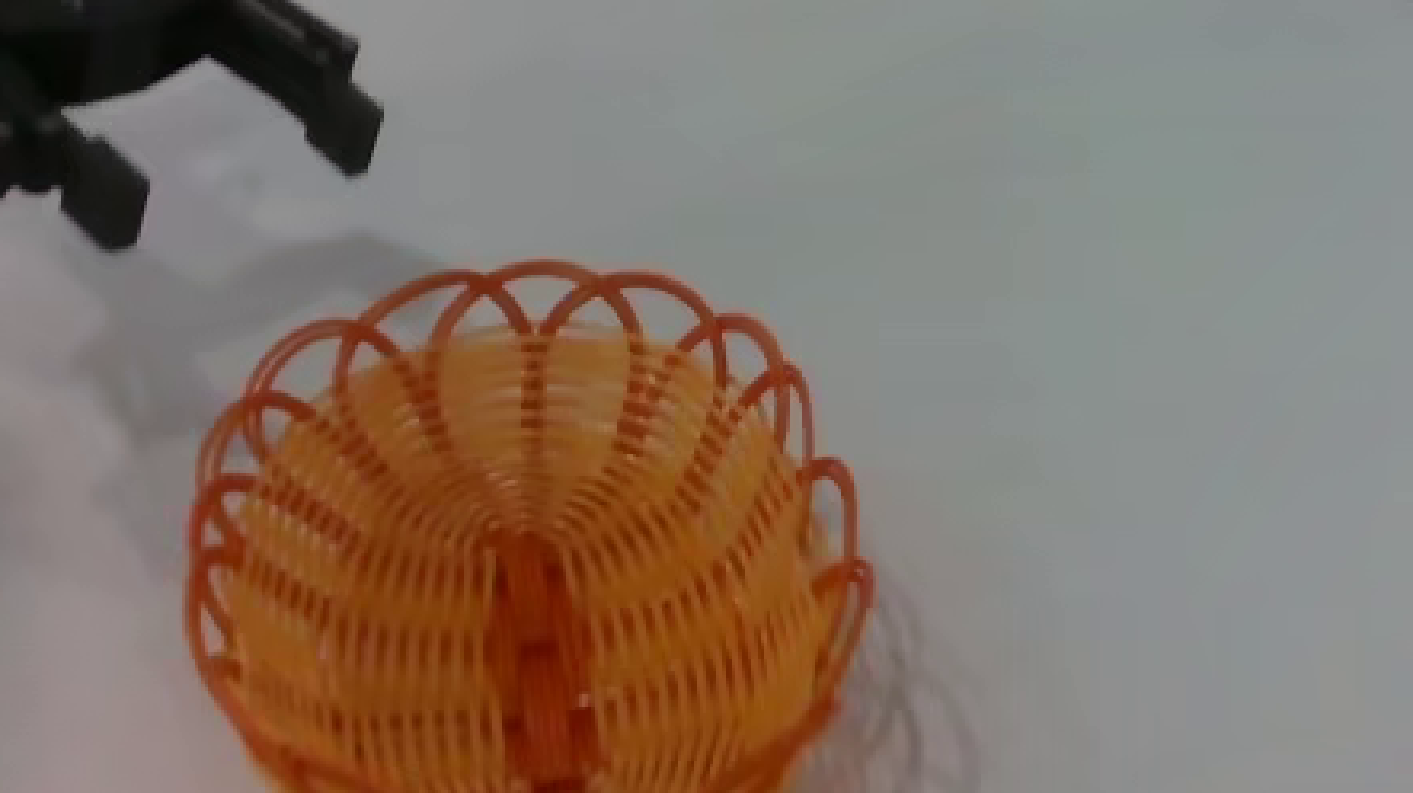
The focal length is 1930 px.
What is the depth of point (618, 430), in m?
0.439
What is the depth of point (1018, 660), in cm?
38.3
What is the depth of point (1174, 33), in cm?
67.7
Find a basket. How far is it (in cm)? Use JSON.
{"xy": [525, 602], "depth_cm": 40.0}
